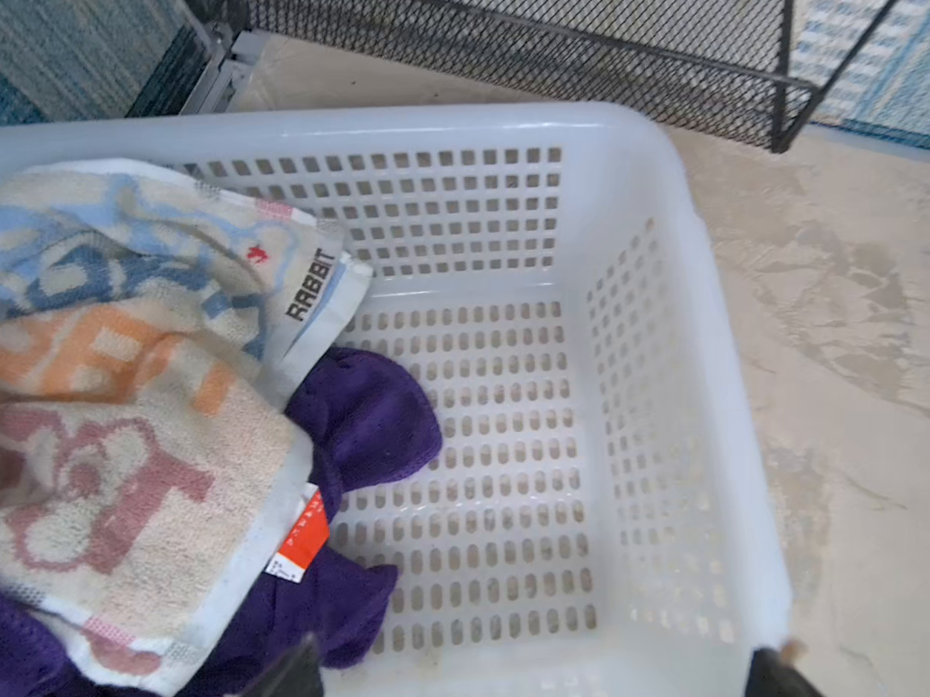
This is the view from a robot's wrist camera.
For the whitish RABBIT towel at (103, 450), what's the left/right correction for the gripper? Reply in plain English.

Looks like 6.2 in to the left.

By how much, and which way, is the purple towel at (365, 419) off to the side of the gripper? Reply in plain English.

Around 3.5 in to the left.

Q: lateral offset of the white basket at (389, 122) from the end effector's fingertips. Reply in plain English.

2.4 in to the left, more or less.

How far must the jaws travel forward to reach the level of the whitish RABBIT towel at (103, 450)? Reply in plain English.

The whitish RABBIT towel at (103, 450) is 3.5 in ahead.

By how much should the gripper move forward to bring its tips level with the purple towel at (365, 419)? Reply in plain English.

6.4 in.

Determine the axial distance between the fingertips and the white basket at (389, 122). Reply in plain English.

Estimated 7.1 in.

